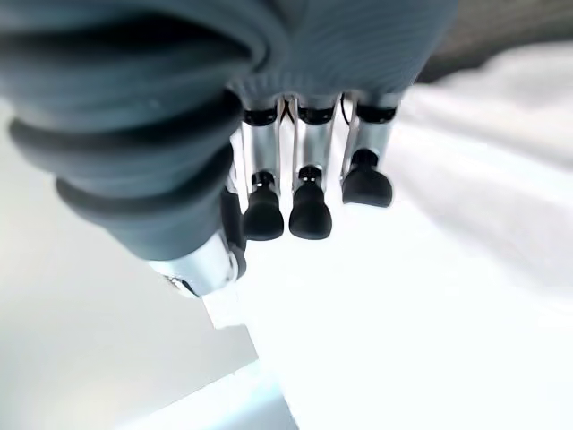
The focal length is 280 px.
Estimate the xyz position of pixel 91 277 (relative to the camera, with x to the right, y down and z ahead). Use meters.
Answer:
(-0.640, 0.172, 1.003)

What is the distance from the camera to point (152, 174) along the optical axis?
6.0cm

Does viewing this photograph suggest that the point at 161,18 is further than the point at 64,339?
No

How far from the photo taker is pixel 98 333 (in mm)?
1028

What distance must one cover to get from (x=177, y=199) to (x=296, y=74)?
4.7 cm

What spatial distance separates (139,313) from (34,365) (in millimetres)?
384

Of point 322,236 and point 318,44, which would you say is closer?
point 318,44

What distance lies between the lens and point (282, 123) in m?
0.407

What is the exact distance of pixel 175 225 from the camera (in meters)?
0.075

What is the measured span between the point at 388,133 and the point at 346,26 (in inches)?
2.70

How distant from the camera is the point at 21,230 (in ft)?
3.072

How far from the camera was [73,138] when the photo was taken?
0.178 ft

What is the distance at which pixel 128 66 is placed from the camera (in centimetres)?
4.6

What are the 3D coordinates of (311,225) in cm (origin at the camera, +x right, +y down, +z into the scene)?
(1.8, -0.2, 13.4)

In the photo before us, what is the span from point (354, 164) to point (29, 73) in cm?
11.6

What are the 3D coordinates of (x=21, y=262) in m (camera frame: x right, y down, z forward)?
(-0.842, 0.115, 0.948)

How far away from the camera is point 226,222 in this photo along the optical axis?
0.114m

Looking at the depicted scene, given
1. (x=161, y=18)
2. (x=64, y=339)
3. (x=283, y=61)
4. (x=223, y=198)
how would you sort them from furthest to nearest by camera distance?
(x=64, y=339) > (x=223, y=198) > (x=283, y=61) > (x=161, y=18)

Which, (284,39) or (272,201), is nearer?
(284,39)

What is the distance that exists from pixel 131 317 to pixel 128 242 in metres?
1.132

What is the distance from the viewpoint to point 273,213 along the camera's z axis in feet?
0.457

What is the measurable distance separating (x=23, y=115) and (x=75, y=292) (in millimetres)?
1171

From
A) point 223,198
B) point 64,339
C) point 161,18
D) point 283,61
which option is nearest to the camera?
point 161,18
